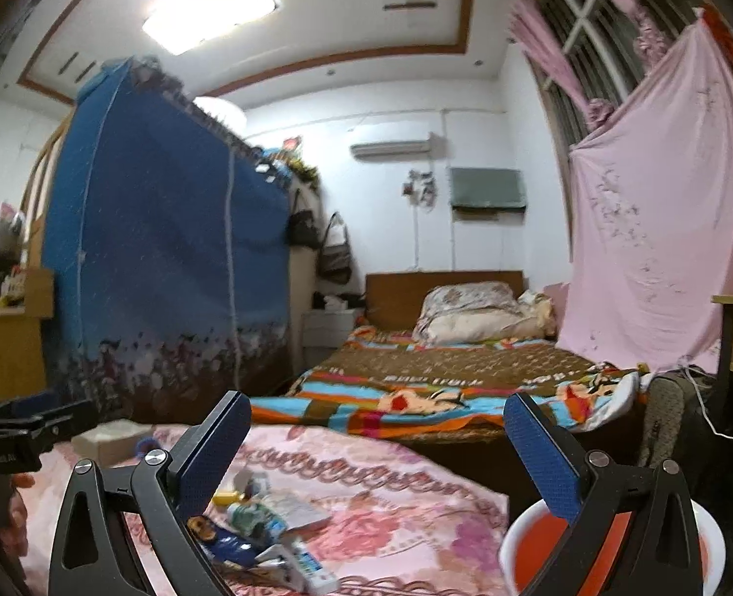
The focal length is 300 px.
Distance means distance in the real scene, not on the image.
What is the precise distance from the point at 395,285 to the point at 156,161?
2.118m

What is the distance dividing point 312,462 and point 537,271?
248.9 centimetres

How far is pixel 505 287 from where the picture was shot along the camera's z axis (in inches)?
84.49

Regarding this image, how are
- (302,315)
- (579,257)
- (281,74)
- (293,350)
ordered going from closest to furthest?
(579,257)
(293,350)
(302,315)
(281,74)

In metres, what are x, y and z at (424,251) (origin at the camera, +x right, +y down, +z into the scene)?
(0.526, -0.426, 2.690)

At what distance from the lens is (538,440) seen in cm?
7.6

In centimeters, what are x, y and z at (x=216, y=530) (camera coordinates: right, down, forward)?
(-12.5, 18.9, 16.9)

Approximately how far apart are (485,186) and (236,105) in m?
3.111

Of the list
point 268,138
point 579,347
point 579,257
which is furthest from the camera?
point 268,138

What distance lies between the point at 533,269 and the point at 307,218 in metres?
1.916

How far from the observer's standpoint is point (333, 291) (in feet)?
9.090

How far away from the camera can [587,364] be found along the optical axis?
1.060 meters

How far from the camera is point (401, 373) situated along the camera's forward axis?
4.137 feet

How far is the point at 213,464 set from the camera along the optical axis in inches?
2.91

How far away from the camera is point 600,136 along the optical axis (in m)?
1.074

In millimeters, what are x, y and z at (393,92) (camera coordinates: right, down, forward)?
(284, -2247, 2742)

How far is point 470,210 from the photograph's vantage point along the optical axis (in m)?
2.611

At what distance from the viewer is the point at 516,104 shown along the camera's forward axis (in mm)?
2169

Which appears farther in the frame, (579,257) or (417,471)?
(579,257)

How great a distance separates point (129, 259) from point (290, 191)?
59.43 inches

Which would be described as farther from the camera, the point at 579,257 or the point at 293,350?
the point at 293,350

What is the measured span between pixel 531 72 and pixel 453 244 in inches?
68.98
